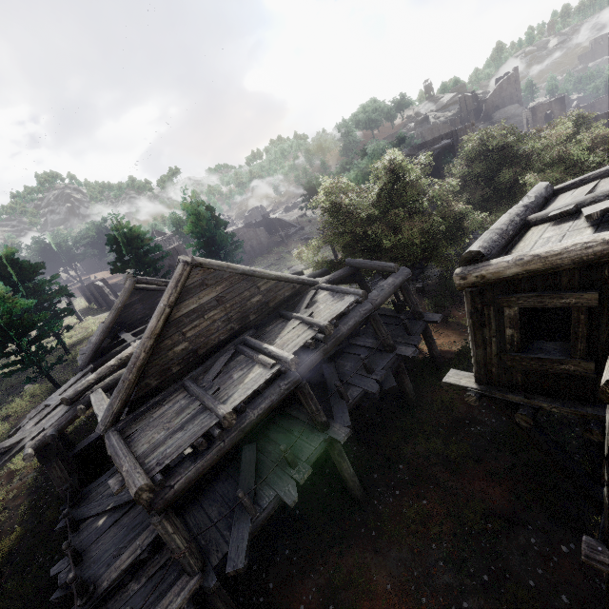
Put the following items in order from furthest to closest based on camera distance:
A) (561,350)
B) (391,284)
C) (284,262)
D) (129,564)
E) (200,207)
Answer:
1. (284,262)
2. (200,207)
3. (391,284)
4. (129,564)
5. (561,350)

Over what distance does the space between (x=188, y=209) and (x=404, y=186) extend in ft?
60.8

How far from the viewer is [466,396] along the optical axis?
6680mm

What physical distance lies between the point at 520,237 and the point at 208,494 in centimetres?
1039

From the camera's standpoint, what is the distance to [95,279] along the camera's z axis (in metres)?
76.1

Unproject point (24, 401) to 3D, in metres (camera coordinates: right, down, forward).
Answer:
(-21.14, 7.29, 22.97)

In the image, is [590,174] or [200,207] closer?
[590,174]

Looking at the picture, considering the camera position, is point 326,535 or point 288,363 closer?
point 288,363

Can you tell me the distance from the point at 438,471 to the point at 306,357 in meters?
6.04

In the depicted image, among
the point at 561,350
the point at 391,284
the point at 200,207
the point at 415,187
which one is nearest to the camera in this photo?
the point at 561,350

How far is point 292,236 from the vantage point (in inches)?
2357

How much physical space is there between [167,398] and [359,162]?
32.8 m

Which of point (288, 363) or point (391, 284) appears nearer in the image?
point (288, 363)

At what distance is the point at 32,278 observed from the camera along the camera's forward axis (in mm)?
28703

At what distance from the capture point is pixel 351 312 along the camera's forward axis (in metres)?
10.8

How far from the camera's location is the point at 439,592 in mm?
7949

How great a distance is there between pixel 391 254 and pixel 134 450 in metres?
12.9

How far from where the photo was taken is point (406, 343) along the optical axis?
12219 millimetres

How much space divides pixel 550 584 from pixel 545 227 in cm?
875

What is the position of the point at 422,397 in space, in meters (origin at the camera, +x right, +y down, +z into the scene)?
(4.95, 3.91, 12.83)

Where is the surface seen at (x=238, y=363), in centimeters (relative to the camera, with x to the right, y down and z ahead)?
(-203, 183, 937)

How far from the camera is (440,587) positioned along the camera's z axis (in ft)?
26.3

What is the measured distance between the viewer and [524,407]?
5.81 metres
